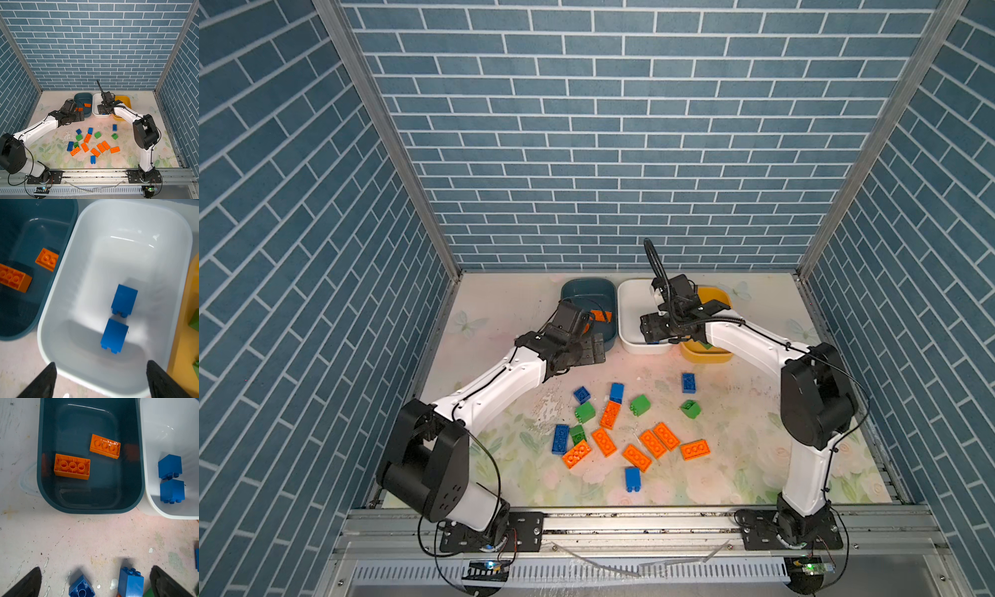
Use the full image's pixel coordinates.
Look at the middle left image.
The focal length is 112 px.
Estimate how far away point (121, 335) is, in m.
0.166
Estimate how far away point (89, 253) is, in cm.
21.7
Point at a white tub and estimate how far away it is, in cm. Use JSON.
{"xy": [128, 250], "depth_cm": 22.2}
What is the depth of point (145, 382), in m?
0.136
